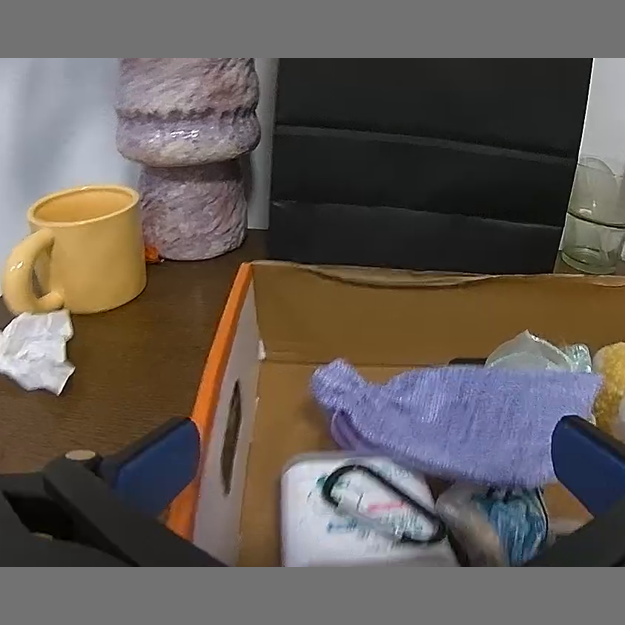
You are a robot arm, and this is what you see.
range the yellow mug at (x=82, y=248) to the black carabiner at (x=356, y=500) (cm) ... 28.8
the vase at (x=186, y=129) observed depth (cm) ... 43.1
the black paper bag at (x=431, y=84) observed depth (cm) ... 40.6
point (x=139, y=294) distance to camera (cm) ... 44.7
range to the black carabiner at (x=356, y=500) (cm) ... 21.2
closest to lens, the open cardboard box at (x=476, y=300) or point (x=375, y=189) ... open cardboard box at (x=476, y=300)
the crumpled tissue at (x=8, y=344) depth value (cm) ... 34.3
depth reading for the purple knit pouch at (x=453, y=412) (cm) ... 24.6
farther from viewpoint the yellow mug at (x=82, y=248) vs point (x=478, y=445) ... yellow mug at (x=82, y=248)
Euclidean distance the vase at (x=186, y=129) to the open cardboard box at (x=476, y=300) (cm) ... 26.8
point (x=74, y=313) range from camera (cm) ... 41.7
